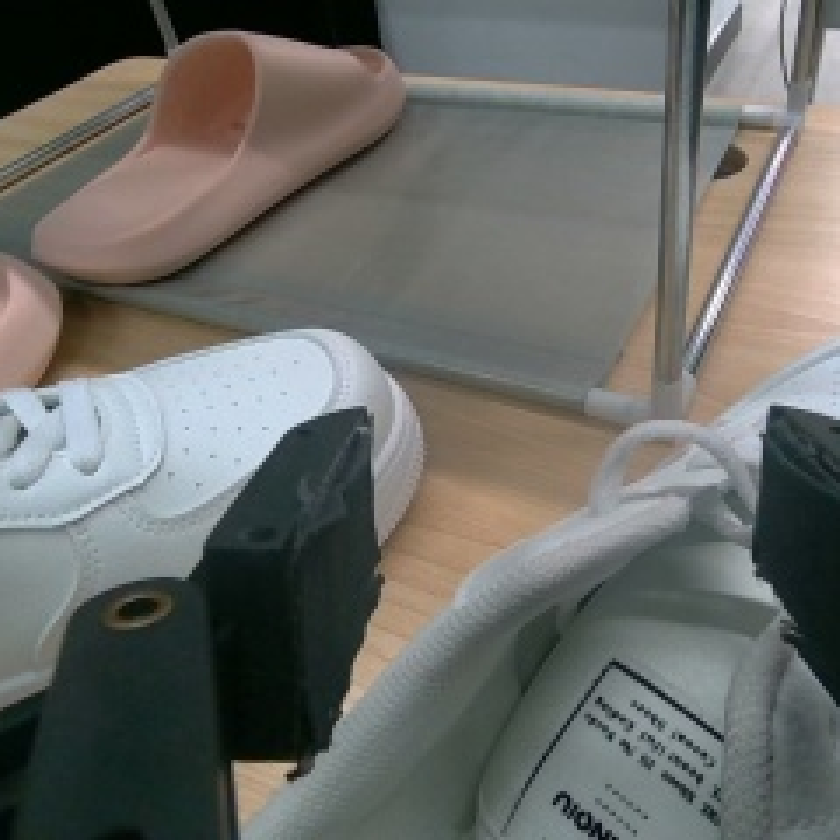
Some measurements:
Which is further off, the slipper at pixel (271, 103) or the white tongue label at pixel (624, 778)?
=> The slipper
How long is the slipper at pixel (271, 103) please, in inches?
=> 8.4 in
